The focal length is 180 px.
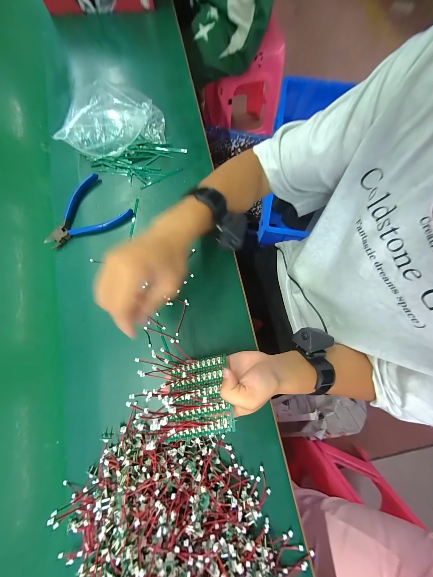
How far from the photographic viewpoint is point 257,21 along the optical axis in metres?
0.703

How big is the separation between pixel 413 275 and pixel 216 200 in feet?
0.787

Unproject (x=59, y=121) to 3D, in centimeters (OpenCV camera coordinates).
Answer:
(-38.3, -40.7, 44.9)

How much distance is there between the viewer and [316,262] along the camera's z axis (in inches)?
13.92

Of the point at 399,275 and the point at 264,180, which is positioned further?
the point at 264,180

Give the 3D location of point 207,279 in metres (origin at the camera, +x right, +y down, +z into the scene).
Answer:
(-0.016, -0.015, 0.313)

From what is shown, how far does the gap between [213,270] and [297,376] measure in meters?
0.198

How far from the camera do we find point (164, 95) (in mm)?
401

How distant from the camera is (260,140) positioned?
861mm

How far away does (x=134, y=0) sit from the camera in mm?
431

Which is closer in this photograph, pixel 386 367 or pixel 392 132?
pixel 392 132

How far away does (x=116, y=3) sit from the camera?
0.442 m

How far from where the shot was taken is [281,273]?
0.483m

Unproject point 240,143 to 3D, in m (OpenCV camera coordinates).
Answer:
(0.099, -0.592, 0.757)

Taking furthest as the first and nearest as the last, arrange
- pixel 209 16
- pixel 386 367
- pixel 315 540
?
pixel 209 16 → pixel 315 540 → pixel 386 367

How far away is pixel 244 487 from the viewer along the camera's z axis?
0.806 feet

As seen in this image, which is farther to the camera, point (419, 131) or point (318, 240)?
point (318, 240)

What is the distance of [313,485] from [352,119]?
0.980 metres

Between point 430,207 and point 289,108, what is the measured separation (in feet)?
2.960

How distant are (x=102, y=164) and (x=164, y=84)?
25.7 centimetres

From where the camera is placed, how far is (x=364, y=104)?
0.203m

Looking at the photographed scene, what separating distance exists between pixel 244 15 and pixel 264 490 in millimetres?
1420

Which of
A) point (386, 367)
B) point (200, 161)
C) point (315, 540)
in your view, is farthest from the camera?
point (315, 540)
